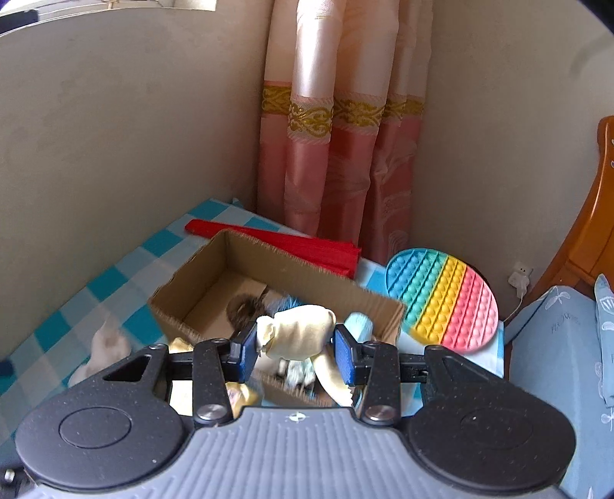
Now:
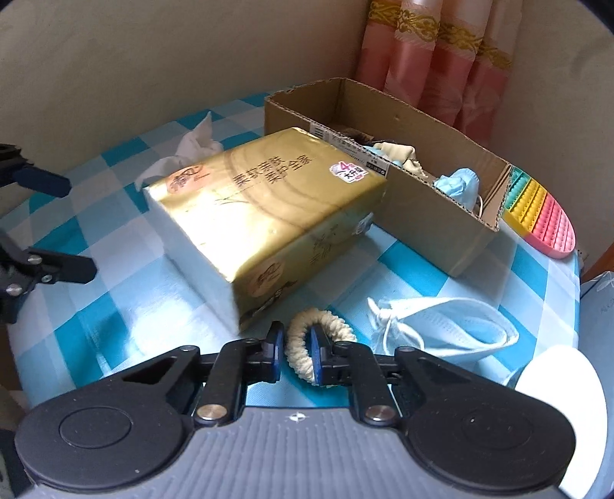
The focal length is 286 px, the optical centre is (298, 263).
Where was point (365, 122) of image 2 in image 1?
[255, 268]
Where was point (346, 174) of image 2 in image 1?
hidden
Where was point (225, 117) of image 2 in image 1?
[130, 279]
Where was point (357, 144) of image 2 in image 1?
hidden
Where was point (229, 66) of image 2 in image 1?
[123, 217]
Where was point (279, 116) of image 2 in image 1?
[164, 321]
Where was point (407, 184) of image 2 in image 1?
[279, 391]
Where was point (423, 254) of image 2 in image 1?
hidden
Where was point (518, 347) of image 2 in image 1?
hidden
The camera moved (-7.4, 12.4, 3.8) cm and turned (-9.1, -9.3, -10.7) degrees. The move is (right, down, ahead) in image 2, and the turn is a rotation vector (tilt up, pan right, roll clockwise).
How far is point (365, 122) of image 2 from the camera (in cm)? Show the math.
Match in image 1: (255, 268)
Lens distortion: too large to triangulate
Depth ~ 31.4 cm
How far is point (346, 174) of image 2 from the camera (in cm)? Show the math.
Match in image 1: hidden, so can't triangulate
Depth ~ 17.8 cm
